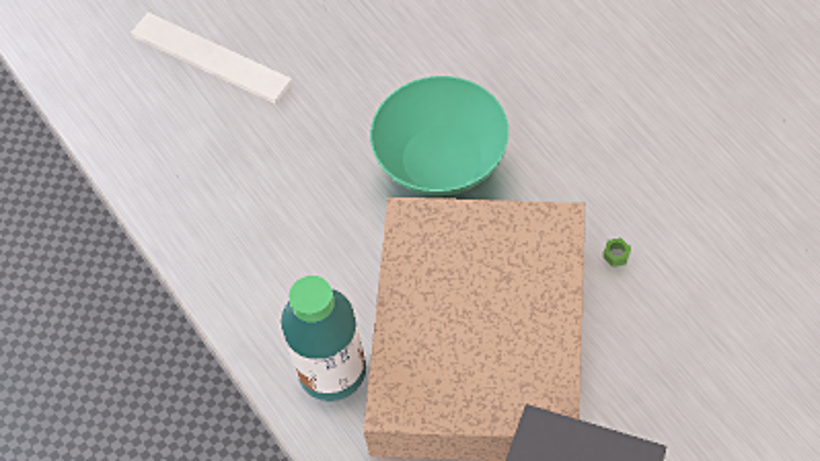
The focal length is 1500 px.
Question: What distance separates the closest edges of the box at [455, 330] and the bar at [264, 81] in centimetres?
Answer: 16.0 centimeters.

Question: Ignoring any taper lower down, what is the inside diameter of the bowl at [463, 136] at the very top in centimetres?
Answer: 10.8 centimeters.

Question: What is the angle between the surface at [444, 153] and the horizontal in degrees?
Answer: 0°.

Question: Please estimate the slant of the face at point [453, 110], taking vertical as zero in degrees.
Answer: 38°.

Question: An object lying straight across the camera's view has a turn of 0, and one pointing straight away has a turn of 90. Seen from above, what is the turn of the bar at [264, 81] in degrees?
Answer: 31°.

